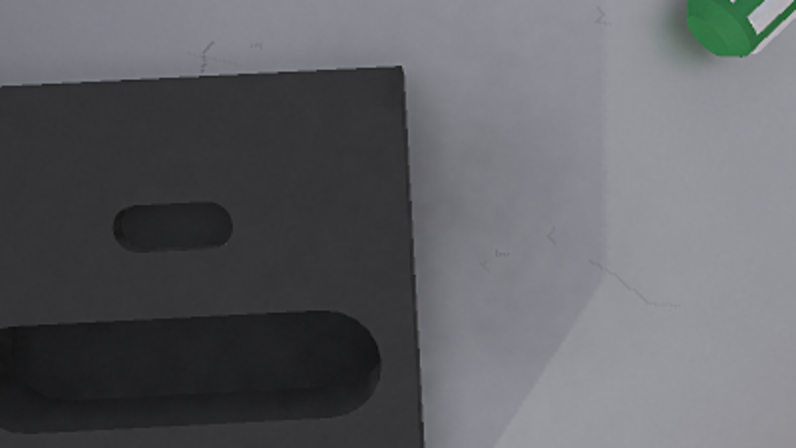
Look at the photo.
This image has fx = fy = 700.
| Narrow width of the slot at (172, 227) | 9 millimetres |
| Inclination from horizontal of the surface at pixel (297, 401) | 90 degrees |
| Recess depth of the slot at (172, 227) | 4 millimetres |
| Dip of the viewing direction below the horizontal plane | 81 degrees |
